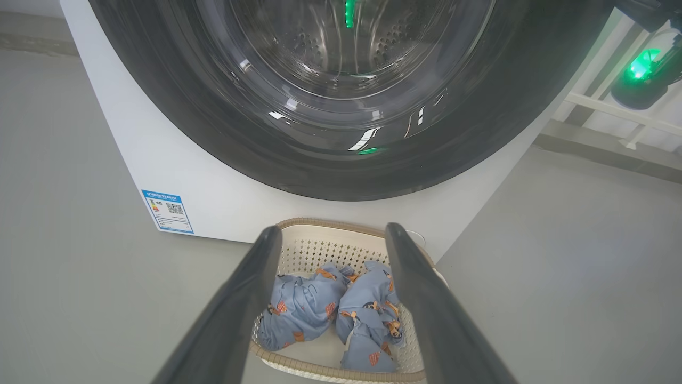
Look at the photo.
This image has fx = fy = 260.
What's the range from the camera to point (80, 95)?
Approximately 31.0 inches
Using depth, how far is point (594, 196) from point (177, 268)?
Approximately 51.1 inches
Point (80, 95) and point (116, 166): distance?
Approximately 15.3 inches
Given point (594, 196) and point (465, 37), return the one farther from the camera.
Point (594, 196)
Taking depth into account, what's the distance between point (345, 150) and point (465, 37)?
Approximately 7.1 inches
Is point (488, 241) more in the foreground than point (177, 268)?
No
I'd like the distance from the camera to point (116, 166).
Approximately 24.7 inches
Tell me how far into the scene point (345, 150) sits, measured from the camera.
Approximately 13.1 inches
